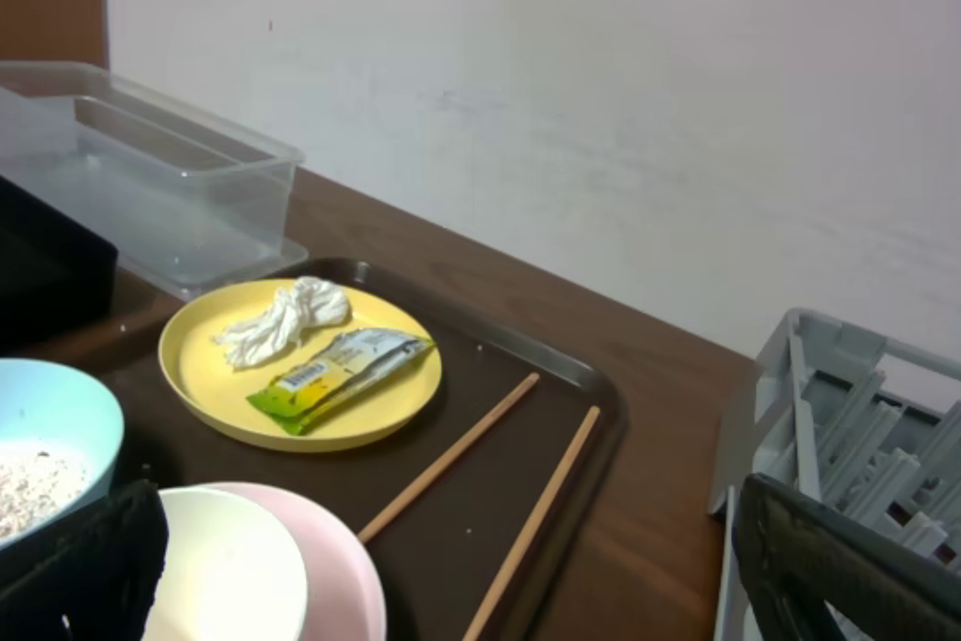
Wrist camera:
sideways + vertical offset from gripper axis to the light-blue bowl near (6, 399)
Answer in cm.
It's 21.5 cm to the left and 8.4 cm down.
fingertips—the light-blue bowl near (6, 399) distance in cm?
Around 28.6 cm, I'd say.
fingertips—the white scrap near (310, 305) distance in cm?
Around 35.7 cm, I'd say.
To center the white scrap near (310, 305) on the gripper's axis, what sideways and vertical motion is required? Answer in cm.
In the end effector's frame, pointing the fingers straight at the white scrap near (310, 305) calls for a shift of 9.8 cm to the left and 10.1 cm down.
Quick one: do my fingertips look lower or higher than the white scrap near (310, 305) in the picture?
In the picture, the fingertips appear lower than the white scrap near (310, 305).
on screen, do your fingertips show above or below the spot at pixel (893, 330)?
The fingertips appear below the spot at pixel (893, 330) in the picture.
